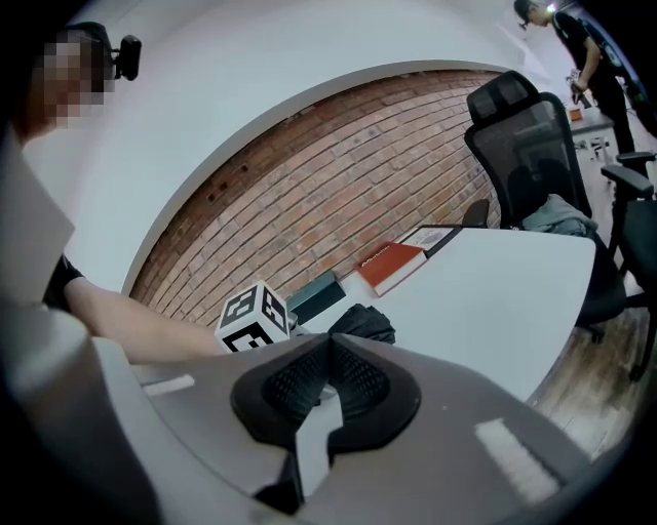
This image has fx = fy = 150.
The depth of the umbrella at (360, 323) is 24.0 centimetres.
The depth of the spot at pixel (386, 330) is 22.4 centimetres.
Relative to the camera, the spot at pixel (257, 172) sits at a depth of 55.3 centimetres.
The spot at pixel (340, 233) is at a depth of 62.4 centimetres.
